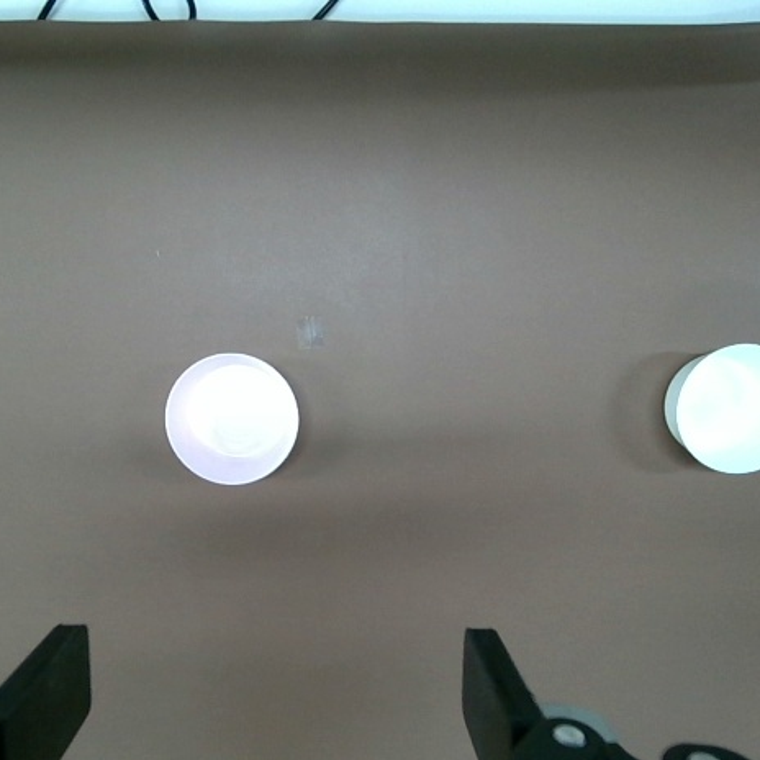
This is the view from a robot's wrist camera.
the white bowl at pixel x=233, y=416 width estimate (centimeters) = 12
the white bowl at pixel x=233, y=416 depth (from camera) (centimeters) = 61
